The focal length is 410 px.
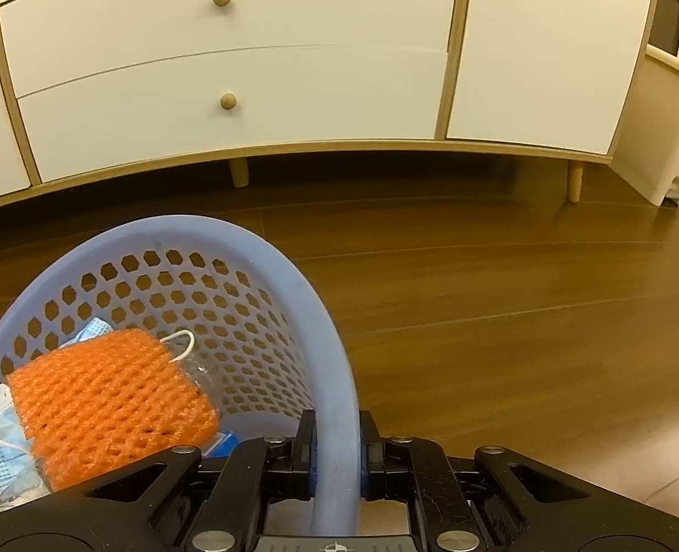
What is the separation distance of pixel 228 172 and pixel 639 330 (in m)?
0.751

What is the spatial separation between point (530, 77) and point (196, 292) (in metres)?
0.597

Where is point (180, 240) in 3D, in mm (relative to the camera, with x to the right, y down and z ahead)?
(-65, -15, 162)

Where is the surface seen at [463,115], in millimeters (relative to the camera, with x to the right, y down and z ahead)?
(185, -244, 576)

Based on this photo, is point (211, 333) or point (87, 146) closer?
point (211, 333)

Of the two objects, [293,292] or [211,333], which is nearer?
[293,292]

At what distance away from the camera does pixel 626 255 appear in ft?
2.122

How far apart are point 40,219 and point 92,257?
0.672 m

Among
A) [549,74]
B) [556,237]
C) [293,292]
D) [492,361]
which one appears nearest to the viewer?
[293,292]

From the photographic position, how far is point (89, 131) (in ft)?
1.514

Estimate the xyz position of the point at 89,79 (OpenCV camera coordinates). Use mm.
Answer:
(-310, -258, 416)

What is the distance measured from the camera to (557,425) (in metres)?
0.385

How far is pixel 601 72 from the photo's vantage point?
0.544 metres

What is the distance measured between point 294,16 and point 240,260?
16.85 inches

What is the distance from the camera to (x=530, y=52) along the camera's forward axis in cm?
51.4

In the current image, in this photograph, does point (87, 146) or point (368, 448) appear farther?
point (87, 146)

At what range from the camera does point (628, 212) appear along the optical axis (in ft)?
2.581

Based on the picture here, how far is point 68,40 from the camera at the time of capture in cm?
37.1

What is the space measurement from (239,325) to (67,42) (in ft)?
1.524

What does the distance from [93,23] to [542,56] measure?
0.616 m

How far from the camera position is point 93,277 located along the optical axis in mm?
177

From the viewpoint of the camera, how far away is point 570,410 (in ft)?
1.309

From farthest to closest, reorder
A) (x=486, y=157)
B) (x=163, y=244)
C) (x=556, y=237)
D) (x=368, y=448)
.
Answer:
(x=486, y=157), (x=556, y=237), (x=163, y=244), (x=368, y=448)
